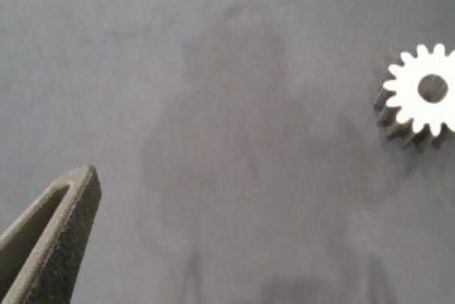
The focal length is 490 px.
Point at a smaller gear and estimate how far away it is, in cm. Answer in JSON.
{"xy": [430, 86], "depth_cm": 26.7}
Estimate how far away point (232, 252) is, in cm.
28.5
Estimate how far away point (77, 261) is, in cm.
10.8
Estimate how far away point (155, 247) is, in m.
0.289
